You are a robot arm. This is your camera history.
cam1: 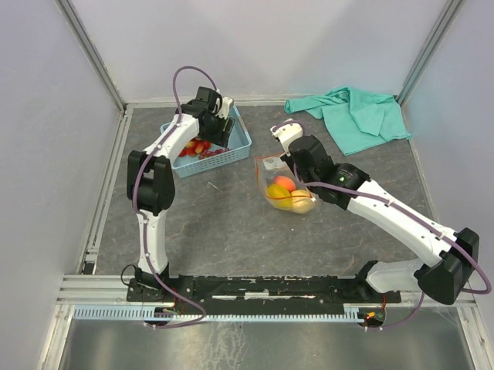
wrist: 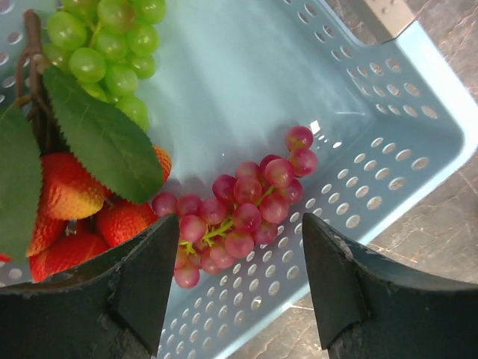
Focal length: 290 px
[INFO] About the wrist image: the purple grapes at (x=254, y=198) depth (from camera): 7 inches
